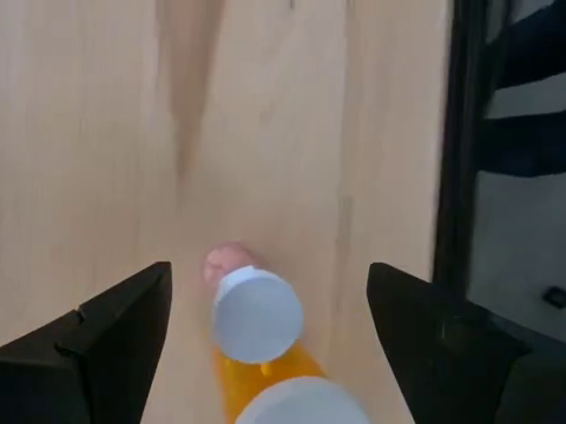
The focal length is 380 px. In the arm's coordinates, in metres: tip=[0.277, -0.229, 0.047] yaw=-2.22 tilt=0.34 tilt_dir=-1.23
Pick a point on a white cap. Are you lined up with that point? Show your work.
White cap: at (256, 317)
Spot straight below the gripper: (238, 247)
Gap right in the image ~ -0.008 m, ignoring height (the point only appears right of the landing spot because of the viewpoint)
Gap up in the image ~ -0.006 m
Image right, in the arm's axes = (cos(yaw), sin(yaw)) = (cos(-2.22), sin(-2.22)) = (-0.605, -0.797)
Image up, in the arm's axes = (-sin(yaw), cos(yaw)) = (0.797, -0.605)
Move = gap right * image right + gap up * image up = -0.008 * (-0.605, -0.797) + (-0.006) * (0.797, -0.605) = (0.000, 0.010) m
Target = tip + move = (0.277, -0.229) + (0.000, 0.010) = (0.277, -0.219) m
Length of the move = sqrt(0.000**2 + 0.010**2) = 0.010 m
Lined up (within 0.02 m)? 0.010 < 0.02, so yes
